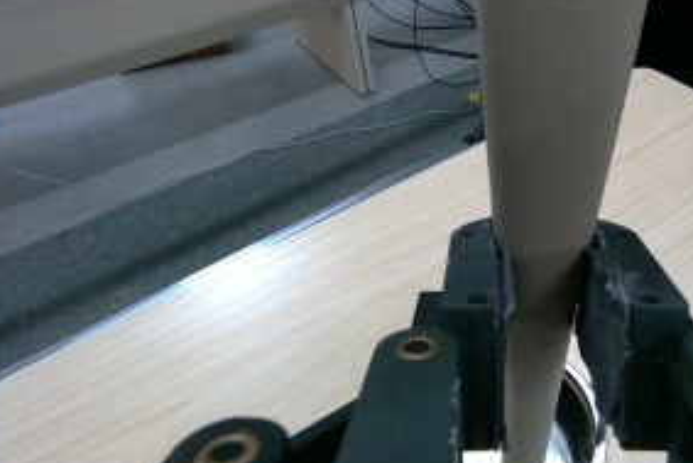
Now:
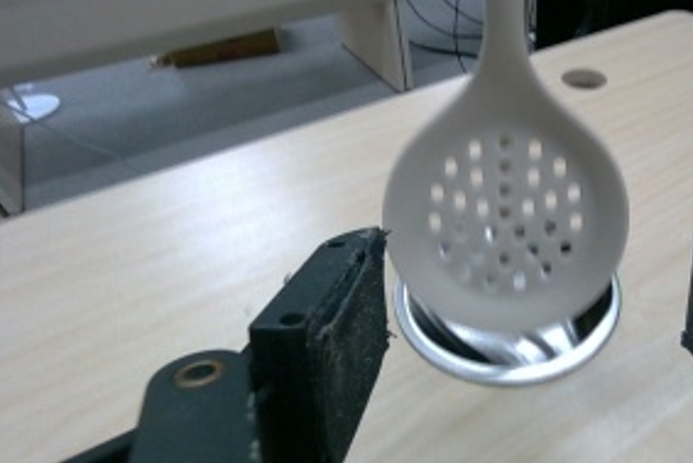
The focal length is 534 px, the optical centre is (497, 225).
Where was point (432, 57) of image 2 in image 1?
[391, 53]
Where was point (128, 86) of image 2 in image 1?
[70, 96]
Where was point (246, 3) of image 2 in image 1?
[196, 18]
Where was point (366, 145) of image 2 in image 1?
[356, 261]
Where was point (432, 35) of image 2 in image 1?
[390, 28]
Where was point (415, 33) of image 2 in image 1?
[372, 27]
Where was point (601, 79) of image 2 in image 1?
hidden
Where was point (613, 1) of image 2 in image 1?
hidden
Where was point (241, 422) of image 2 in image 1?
on the gripper
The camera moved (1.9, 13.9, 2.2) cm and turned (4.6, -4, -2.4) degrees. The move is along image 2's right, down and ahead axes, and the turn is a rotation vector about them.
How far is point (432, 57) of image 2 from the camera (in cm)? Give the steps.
In image 1: (391, 53)
Lens distortion: small
Corrected for the turn = (391, 53) rotated by (-4.6, 4, 2.4) degrees = (437, 97)
Disparity in y = 97 - 57 = 40 px
Pixels from centre = 97 - 225 = -128 px
Depth = (focal length · move down - pixels from centre · move ahead) / disparity = (534 · 13.9 - (-128) · 2.2) / 40 = (7422.6 - (-281.6)) / 40 = 7704.2 / 40 = 192.6 cm
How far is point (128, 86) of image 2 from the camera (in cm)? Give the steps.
In image 1: (70, 96)
Lens distortion: small
Corrected for the turn = (70, 96) rotated by (-4.6, 4, 2.4) degrees = (139, 130)
Disparity in y = 130 - 86 = 44 px
Pixels from centre = 130 - 225 = -95 px
Depth = (focal length · move down - pixels from centre · move ahead) / disparity = (534 · 13.9 - (-95) · 2.2) / 44 = (7422.6 - (-209)) / 44 = 7631.6 / 44 = 173.4 cm
